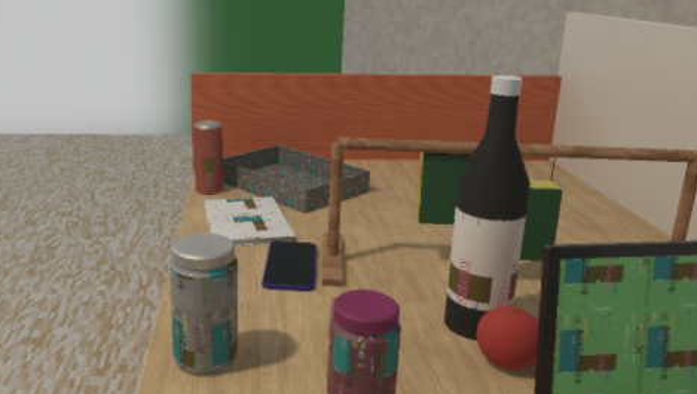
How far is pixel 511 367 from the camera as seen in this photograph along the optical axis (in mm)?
721

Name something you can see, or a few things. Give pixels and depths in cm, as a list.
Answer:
- book (248, 220): 106.6 cm
- jar (361, 370): 55.5 cm
- tray (293, 173): 135.8 cm
- bottle (489, 217): 73.9 cm

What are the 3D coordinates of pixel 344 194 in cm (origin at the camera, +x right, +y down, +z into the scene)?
(-1.2, -0.6, 121.7)

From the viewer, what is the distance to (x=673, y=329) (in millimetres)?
512

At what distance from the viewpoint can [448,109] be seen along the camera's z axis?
1484 millimetres

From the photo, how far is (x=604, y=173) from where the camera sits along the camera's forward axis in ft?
4.394

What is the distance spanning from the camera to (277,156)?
55.64 inches

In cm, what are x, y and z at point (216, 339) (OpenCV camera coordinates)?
(-13.8, 14.7, 66.4)

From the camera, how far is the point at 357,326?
1.789 ft

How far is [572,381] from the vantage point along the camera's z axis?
1.646ft

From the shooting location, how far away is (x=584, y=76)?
4.609ft
